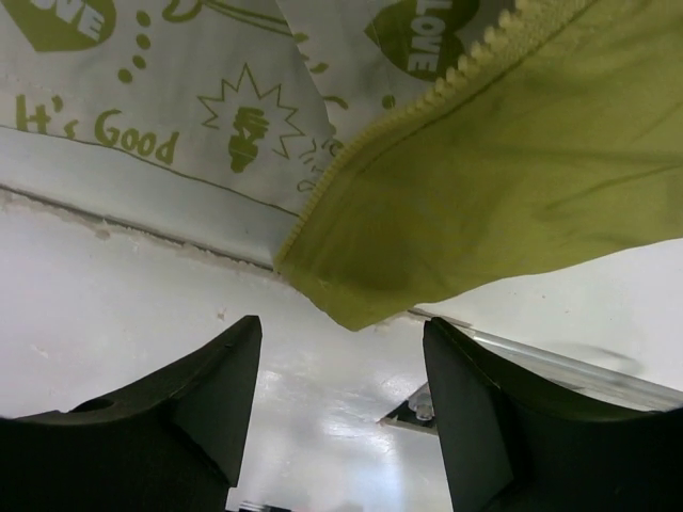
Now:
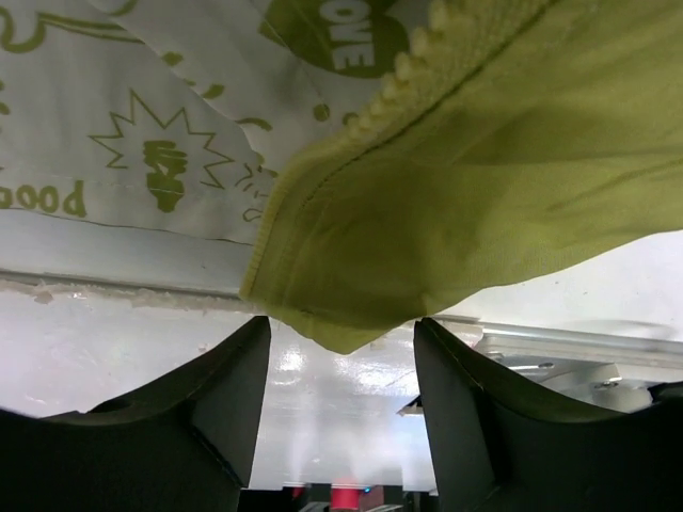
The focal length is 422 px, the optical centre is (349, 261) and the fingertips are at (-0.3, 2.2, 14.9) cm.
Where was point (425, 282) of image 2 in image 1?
[436, 265]
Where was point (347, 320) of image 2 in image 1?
[362, 295]
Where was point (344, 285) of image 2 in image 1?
[368, 261]
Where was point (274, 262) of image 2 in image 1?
[314, 230]
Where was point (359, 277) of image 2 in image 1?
[382, 255]
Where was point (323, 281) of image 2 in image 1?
[350, 254]
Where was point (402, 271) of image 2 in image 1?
[418, 252]
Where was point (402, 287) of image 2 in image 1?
[416, 268]
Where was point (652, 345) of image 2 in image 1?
[619, 378]
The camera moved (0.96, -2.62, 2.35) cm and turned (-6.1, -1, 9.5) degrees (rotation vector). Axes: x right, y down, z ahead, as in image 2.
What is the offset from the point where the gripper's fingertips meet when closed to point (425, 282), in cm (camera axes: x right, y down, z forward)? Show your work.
Match in image 1: (436, 265)
Lens distortion: small
Corrected for the turn = (436, 265) rotated by (6.1, 1, -9.5) degrees = (440, 205)
Parallax in y = 205 − 282 = -77 px
Pixels from centre = 205 − 261 = -56 px
Depth = (focal length × move down − pixels from centre × move ahead) ÷ parallax = (422 × (-2.62) − (-56) × 2.35) ÷ (-77) = (-1105.64 − (-131.6)) ÷ (-77) = -974.04 ÷ (-77) = 12.6 cm
Right of the camera = (x − centre x) × depth ÷ focal length = (425 − 349) × 12.6 ÷ 422 = 2.3 cm
Down from the camera = (y − centre y) × depth ÷ focal length = (282 − 261) × 12.6 ÷ 422 = 0.6 cm
From the fingertips = (right, down, depth) − fingertips = (2.3, 0.6, 12.6) − (-0.3, 2.2, 14.9) = (2.6, -1.6, -2.3) cm
Between the fingers? no
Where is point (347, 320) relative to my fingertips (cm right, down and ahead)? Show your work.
Match in image 1: (362, 295)
Lens distortion: small
Corrected for the turn = (362, 295) rotated by (6.1, 1, -9.5) degrees = (371, 247)
Parallax in y = 247 − 320 = -73 px
Pixels from centre = 247 − 261 = -14 px
Depth = (focal length × move down − pixels from centre × move ahead) ÷ parallax = (422 × (-2.62) − (-14) × 2.35) ÷ (-73) = (-1105.64 − (-32.9)) ÷ (-73) = -1072.74 ÷ (-73) = 14.7 cm
Right of the camera = (x − centre x) × depth ÷ focal length = (347 − 349) × 14.7 ÷ 422 = -0.1 cm
Down from the camera = (y − centre y) × depth ÷ focal length = (320 − 261) × 14.7 ÷ 422 = 2.1 cm
From the fingertips = (right, down, depth) − fingertips = (-0.1, 2.1, 14.7) − (-0.3, 2.2, 14.9) = (0.2, -0.1, -0.2) cm
Between the fingers? yes
